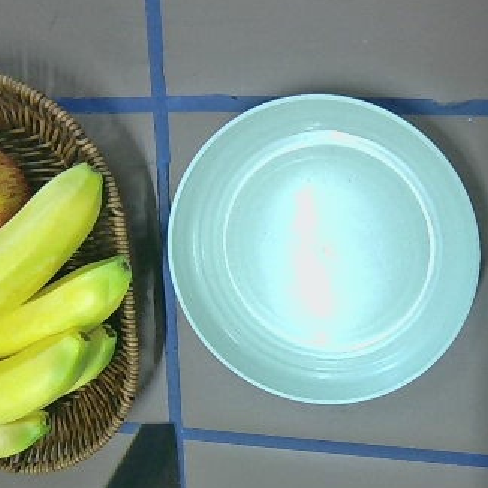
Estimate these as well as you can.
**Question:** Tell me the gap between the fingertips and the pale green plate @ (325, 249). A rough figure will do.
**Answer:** 299 millimeters

